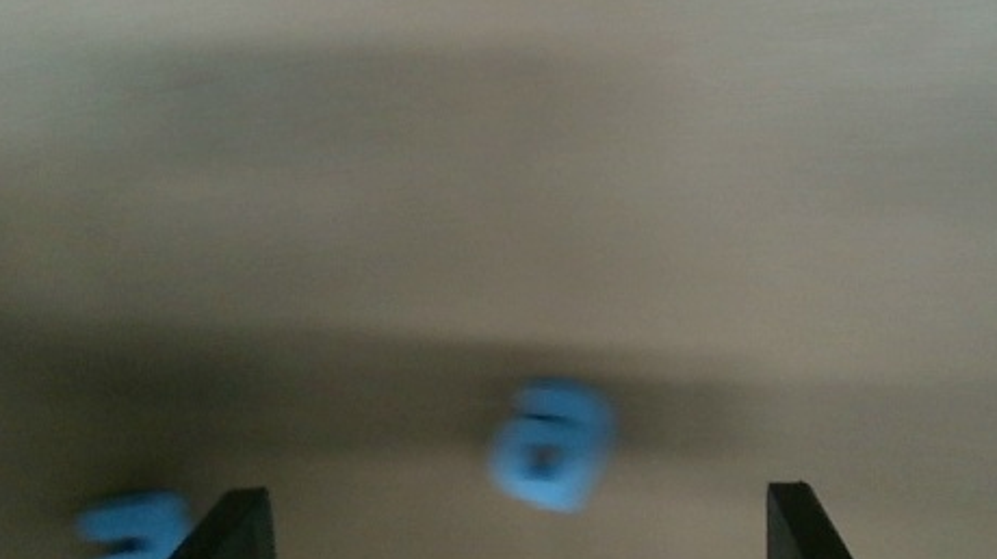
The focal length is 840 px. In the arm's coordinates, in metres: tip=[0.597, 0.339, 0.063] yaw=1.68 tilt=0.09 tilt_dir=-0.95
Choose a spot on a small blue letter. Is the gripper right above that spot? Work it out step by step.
Small blue letter: at (551, 447)
Spot straight below the gripper: (552, 380)
Gap right in the picture ≈ 0.000 m
Gap up in the picture ≈ -0.018 m
Picture right, in the arm's axes = (cos(yaw), sin(yaw)) = (cos(1.68), sin(1.68)) = (-0.109, 0.994)
Picture up, in the arm's axes = (-sin(yaw), cos(yaw)) = (-0.994, -0.109)
Move = gap right * picture right + gap up * picture up = 0.000 * (-0.109, 0.994) + (-0.018) * (-0.994, -0.109) = (0.018, 0.002) m
Goal = tip + move = (0.597, 0.339) + (0.018, 0.002) = (0.615, 0.341) m
Distance to move = sqrt(0.018^2 + 0.002^2) = 0.018 m
Lined up (within 0.02 m)? 0.018 < 0.02, so yes
